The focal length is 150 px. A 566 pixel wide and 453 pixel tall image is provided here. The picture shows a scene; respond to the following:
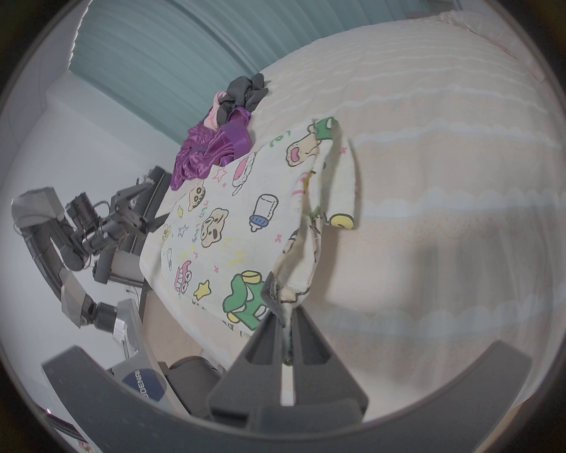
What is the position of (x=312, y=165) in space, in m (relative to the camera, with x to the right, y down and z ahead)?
(0.021, -0.041, 0.099)

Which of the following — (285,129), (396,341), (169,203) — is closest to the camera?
(396,341)

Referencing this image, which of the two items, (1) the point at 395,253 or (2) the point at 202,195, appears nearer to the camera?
(1) the point at 395,253

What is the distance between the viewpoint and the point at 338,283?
9.9cm

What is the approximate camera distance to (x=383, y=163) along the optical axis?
0.110 metres

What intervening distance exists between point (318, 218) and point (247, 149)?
0.215 m

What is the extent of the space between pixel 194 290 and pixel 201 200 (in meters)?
0.110

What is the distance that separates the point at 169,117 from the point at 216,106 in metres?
1.836

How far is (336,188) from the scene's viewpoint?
4.01 inches

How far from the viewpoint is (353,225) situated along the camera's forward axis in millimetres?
109

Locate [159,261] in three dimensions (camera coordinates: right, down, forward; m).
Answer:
(-0.332, 0.094, 0.338)

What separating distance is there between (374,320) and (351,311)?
16 millimetres

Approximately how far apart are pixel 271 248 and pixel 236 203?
0.063 metres

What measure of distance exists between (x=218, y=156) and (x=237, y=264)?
23.4 cm

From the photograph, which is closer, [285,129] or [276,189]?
[276,189]

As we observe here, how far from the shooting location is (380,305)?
0.078m

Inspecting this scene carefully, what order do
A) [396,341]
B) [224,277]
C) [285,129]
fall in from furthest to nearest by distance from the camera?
1. [285,129]
2. [224,277]
3. [396,341]

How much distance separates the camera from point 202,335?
156mm

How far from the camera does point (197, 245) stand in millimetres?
153

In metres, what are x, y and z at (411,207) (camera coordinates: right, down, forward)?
(0.091, -0.013, 0.087)

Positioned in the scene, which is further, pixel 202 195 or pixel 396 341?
pixel 202 195

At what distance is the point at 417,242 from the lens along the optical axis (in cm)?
7.8

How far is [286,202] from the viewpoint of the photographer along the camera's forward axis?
108mm
